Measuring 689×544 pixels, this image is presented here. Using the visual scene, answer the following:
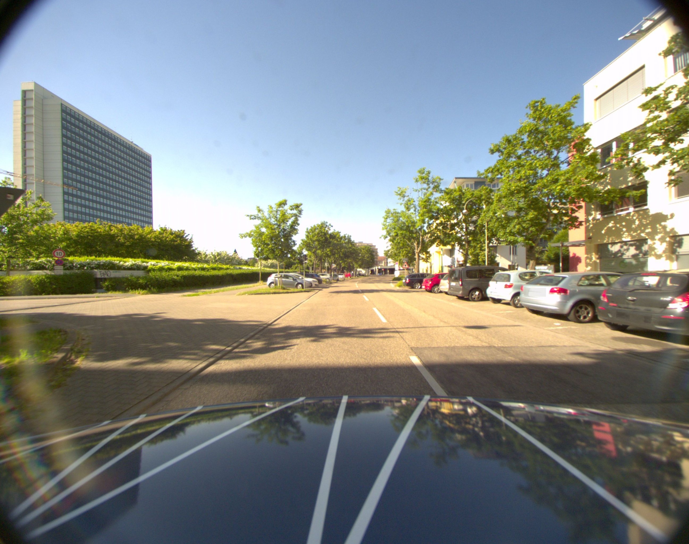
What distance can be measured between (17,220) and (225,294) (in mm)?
12624

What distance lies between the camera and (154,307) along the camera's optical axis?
36.0 feet

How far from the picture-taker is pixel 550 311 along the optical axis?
691 cm

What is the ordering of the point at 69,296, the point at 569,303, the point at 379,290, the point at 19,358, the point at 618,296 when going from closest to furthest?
the point at 19,358, the point at 618,296, the point at 569,303, the point at 69,296, the point at 379,290

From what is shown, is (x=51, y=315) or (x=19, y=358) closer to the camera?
(x=19, y=358)

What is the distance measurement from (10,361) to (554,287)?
12.8m

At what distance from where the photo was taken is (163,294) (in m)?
16.2

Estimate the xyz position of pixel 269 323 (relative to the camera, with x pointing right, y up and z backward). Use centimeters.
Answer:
(-263, -170, -839)

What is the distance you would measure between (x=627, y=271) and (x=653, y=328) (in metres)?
15.7

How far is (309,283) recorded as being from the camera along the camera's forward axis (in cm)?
2246

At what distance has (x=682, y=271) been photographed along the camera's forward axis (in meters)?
12.8

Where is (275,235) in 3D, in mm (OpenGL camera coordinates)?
(-5240, 2885, -17931)

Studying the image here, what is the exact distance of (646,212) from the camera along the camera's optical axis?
46.9ft

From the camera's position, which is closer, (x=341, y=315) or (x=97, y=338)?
(x=97, y=338)

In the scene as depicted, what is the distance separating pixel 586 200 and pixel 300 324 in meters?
18.0

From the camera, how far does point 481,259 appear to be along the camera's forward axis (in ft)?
130

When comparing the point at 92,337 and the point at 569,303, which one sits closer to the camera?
the point at 92,337

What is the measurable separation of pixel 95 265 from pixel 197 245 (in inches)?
1184

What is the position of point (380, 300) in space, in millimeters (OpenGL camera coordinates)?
(2173, -1630, -15099)

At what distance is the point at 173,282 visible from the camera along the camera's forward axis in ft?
60.3

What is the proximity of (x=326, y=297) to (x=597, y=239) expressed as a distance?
19295 millimetres

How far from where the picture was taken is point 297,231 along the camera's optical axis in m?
21.3

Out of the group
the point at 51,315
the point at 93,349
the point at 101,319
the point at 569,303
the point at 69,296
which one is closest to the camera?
the point at 93,349
